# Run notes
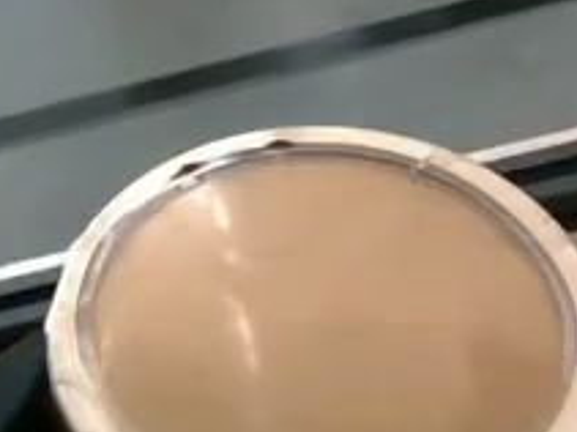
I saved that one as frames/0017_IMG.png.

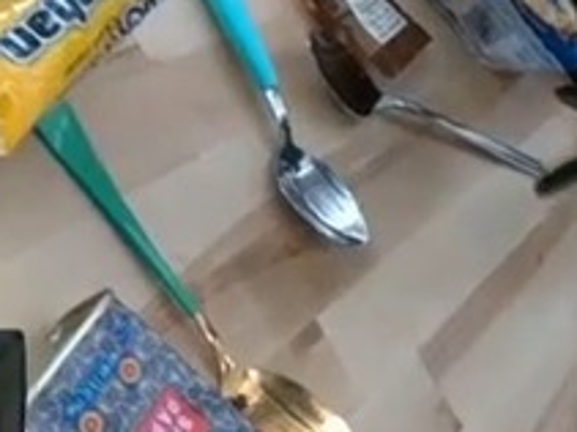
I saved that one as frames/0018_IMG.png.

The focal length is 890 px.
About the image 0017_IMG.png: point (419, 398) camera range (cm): 8.7
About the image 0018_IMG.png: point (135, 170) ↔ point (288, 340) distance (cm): 9.8
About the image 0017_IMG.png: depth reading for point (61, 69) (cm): 176.8
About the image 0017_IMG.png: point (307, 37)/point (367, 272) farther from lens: point (307, 37)
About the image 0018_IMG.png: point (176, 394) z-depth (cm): 28.9
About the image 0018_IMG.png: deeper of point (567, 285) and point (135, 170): point (567, 285)
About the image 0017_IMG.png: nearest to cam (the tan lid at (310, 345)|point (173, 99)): tan lid at (310, 345)
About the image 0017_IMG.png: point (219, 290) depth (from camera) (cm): 9.4
